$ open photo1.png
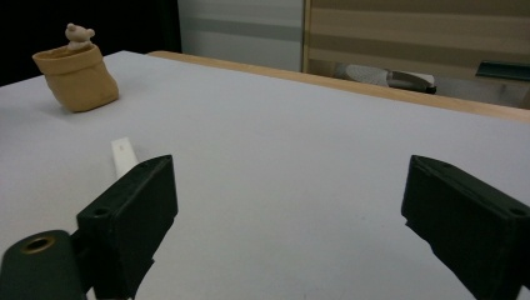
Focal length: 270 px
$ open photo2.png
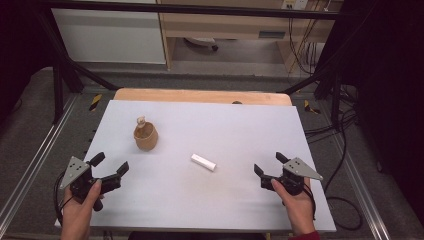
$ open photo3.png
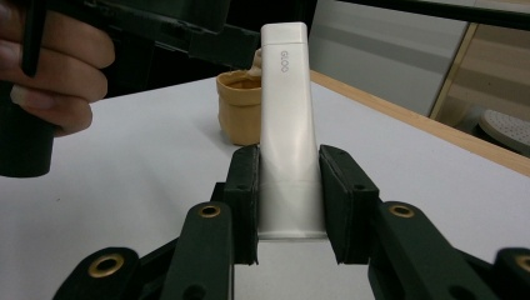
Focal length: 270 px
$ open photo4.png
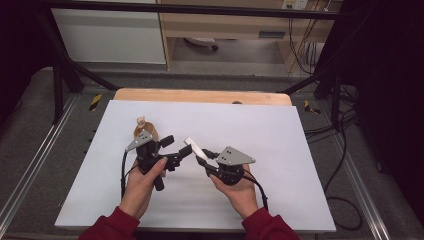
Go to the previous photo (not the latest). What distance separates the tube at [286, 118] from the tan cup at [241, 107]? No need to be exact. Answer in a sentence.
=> It's about 220 millimeters.
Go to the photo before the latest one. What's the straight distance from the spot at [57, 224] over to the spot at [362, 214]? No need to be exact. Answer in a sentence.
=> I get 263 millimeters.
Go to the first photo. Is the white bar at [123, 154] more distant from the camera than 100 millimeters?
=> Yes
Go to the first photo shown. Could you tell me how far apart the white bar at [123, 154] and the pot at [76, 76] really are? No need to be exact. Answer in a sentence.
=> It comes to 181 millimeters.
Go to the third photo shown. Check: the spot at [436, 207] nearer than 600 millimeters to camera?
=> Yes
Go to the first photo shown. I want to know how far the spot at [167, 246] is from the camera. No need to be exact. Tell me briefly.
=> About 195 millimeters.
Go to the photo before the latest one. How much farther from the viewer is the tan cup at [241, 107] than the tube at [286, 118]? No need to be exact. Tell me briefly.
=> Around 214 millimeters, I think.
